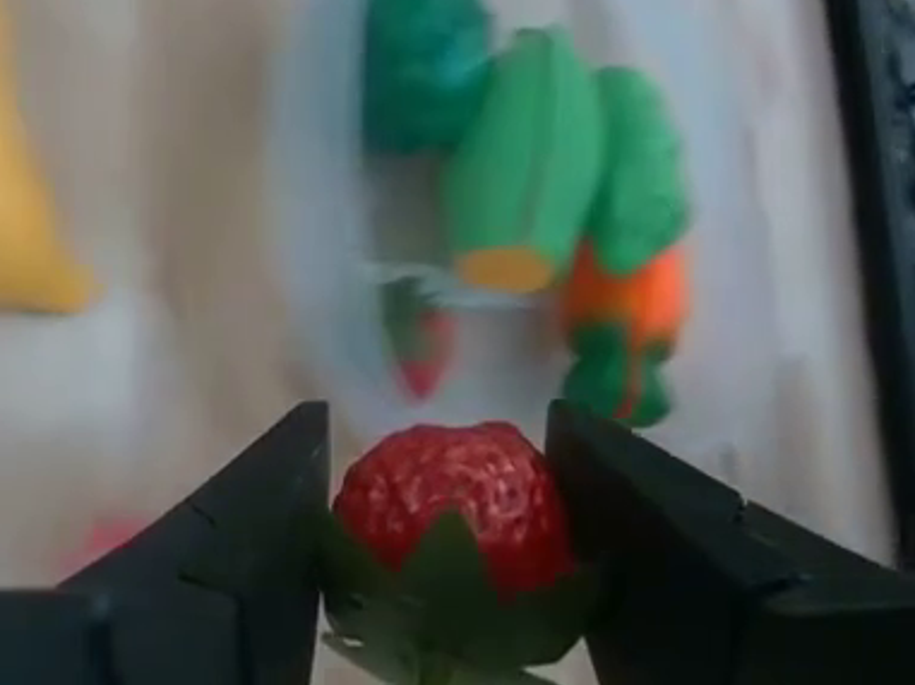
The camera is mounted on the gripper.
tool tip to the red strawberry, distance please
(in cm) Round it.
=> About 2 cm straight-line.
